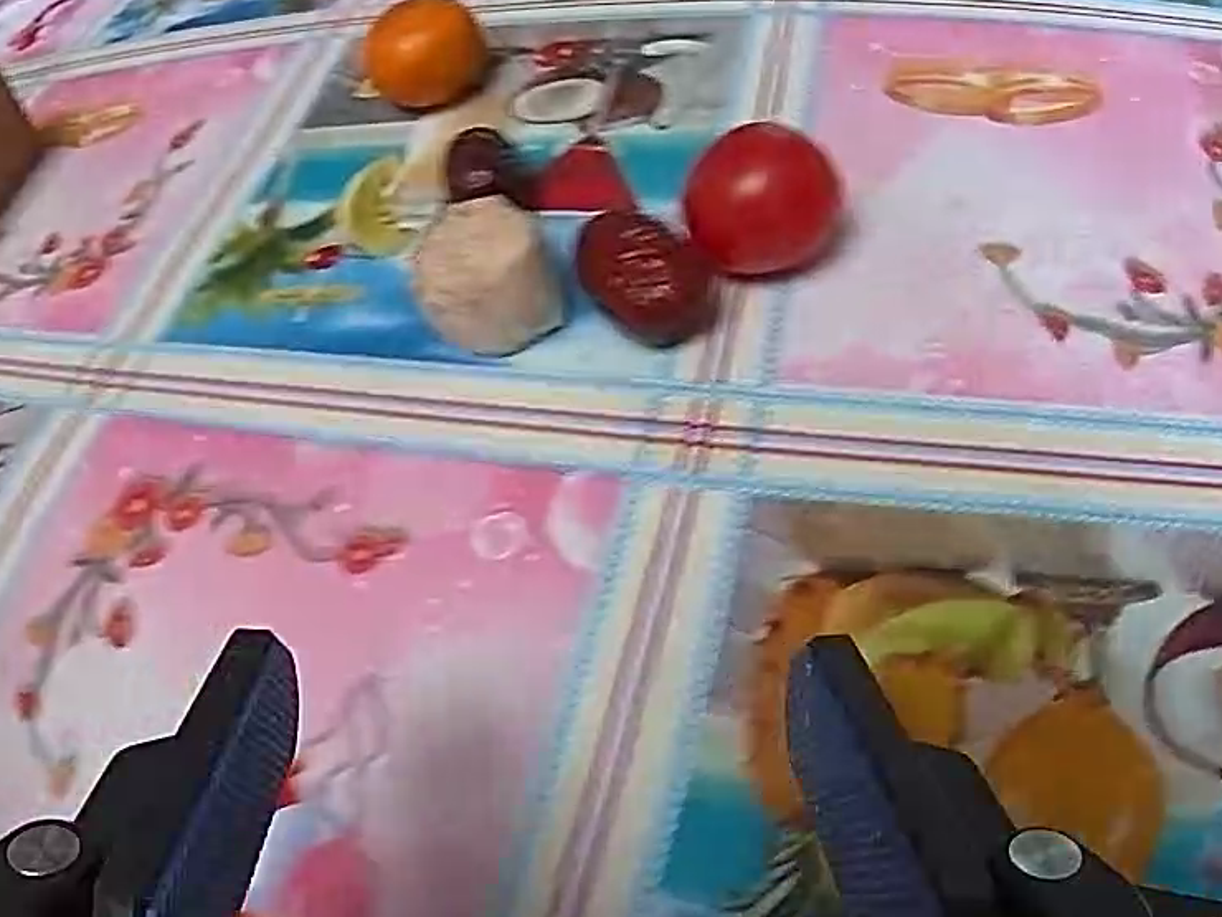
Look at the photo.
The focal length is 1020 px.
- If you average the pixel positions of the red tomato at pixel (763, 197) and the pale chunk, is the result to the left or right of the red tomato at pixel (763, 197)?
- left
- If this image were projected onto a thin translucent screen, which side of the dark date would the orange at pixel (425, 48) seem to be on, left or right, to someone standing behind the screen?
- right
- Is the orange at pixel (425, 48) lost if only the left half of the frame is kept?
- no
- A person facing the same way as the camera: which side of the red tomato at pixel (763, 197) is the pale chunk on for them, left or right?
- left
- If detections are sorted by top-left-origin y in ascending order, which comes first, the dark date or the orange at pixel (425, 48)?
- the orange
